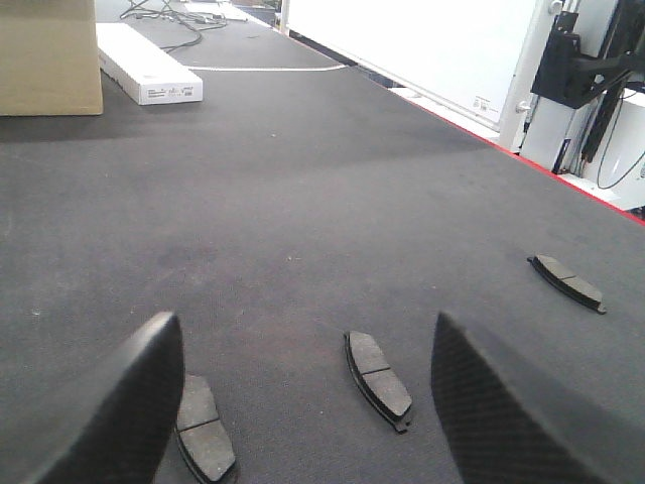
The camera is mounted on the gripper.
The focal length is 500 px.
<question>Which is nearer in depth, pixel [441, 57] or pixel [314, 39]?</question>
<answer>Pixel [441, 57] is closest.</answer>
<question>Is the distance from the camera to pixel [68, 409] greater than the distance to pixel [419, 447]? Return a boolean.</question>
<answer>False</answer>
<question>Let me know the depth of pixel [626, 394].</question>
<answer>49.5 cm from the camera.</answer>
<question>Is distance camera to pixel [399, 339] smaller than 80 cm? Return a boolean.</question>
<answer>True</answer>
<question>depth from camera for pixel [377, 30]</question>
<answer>It's about 147.3 cm away.</answer>
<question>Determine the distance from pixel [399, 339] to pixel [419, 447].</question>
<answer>Around 12.4 cm, point to point.</answer>
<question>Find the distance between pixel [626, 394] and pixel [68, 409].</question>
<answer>I'd say 56.2 cm.</answer>
